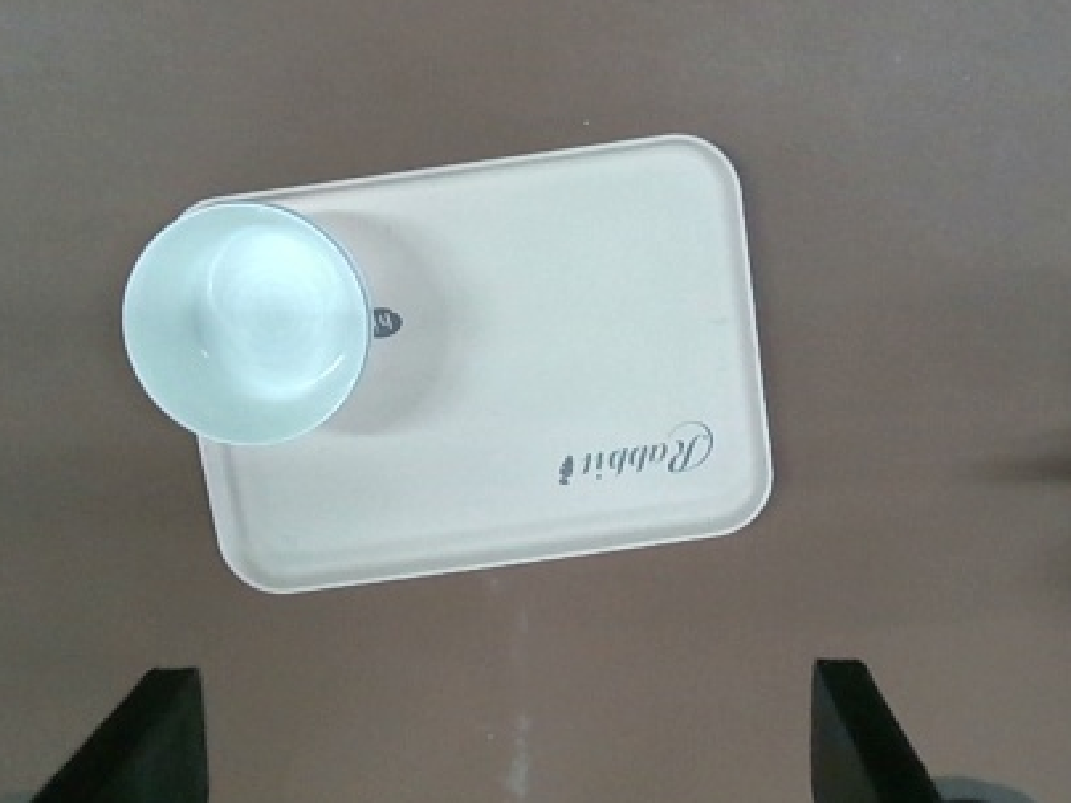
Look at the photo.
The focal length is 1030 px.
Prompt: Determine the physical width of the white cup. Measure in millimeters. Just the number.
Response: 119

Prompt: Estimate depth: the white cup. Measure in millimeters. Just the number.
Response: 538

Prompt: What is the distance between the camera and the pale tray (millimeters)? Just the number.
Response: 559

